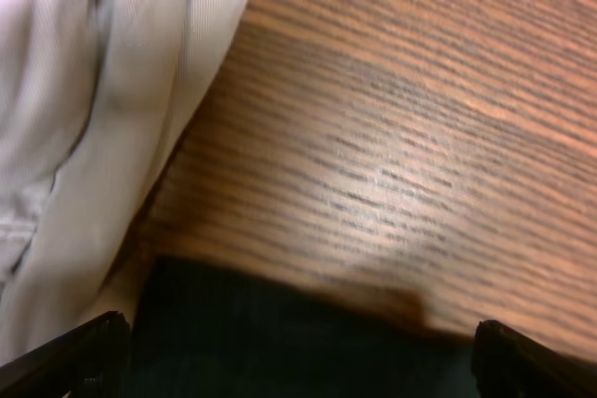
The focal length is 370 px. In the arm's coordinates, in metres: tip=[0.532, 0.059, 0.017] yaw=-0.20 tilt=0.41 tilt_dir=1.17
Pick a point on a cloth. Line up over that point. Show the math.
Cloth: pixel (78, 77)
Where the gripper would land: (296, 309)
Offset right in the image ≈ -0.046 m
Offset up in the image ≈ 0.060 m
Image right, in the arm's axes = (cos(yaw), sin(yaw)) = (cos(-0.20), sin(-0.20)) = (0.980, -0.199)
Image up, in the arm's axes = (-sin(yaw), cos(yaw)) = (0.199, 0.980)
Move = offset right × image right + offset up × image up = -0.046 × (0.980, -0.199) + 0.060 × (0.199, 0.980) = (-0.033, 0.068) m
New position = tip + move = (0.532, 0.059) + (-0.033, 0.068) = (0.499, 0.127) m
Length of the move = √((-0.033)² + 0.068²) = 0.076 m
Lined up to begin with (within 0.02 m)? 0.076 ≥ 0.02, so no
